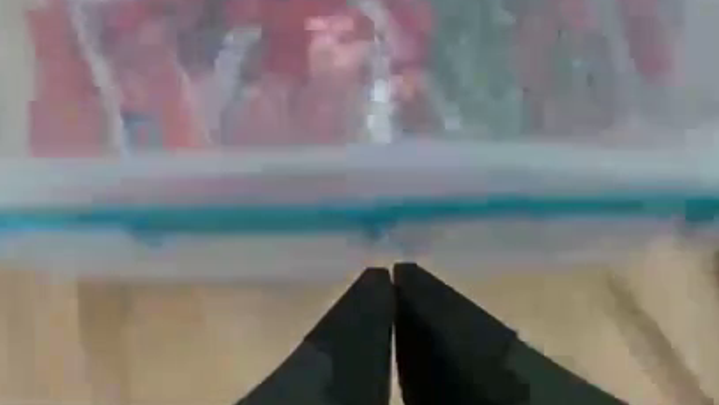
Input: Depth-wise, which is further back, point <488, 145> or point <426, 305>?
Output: Point <488, 145>.
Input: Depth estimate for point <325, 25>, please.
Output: 202 millimeters.
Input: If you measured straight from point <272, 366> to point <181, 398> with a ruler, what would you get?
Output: 29 millimeters.
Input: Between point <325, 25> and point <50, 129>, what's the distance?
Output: 105 millimeters.
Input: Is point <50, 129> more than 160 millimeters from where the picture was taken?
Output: Yes.
